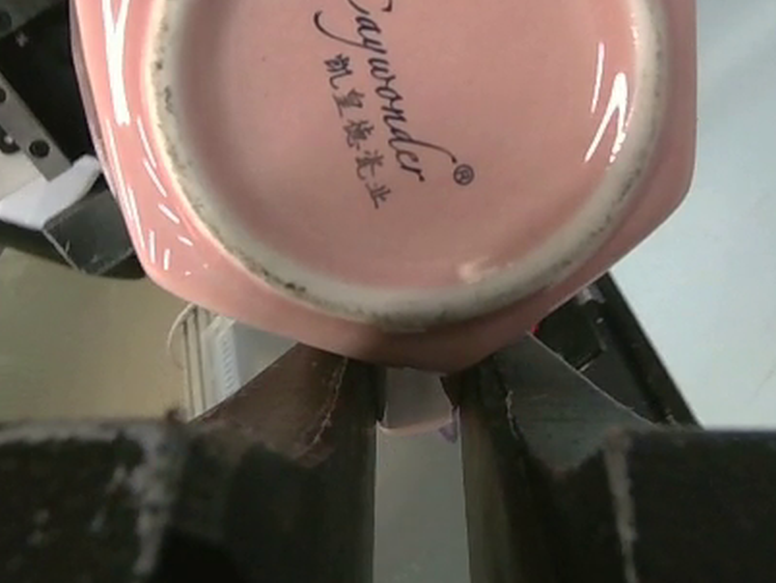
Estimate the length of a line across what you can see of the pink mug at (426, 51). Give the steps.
Actual size ≈ 6.4 cm
Edge pixels: (78, 51), (693, 51)
Apparent size = 693 - 78 = 615 px
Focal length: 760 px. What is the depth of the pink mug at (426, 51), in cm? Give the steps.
Distance = focal length × actual size / apparent size = 760 × 6.4 / 615 = 7.9 cm
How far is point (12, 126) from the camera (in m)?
0.236
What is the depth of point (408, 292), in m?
0.081
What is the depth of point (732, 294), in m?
0.511
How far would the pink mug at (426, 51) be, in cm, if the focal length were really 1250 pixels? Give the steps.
Distance = focal length × actual size / apparent size = 1250 × 6.4 / 615 = 13.0 cm
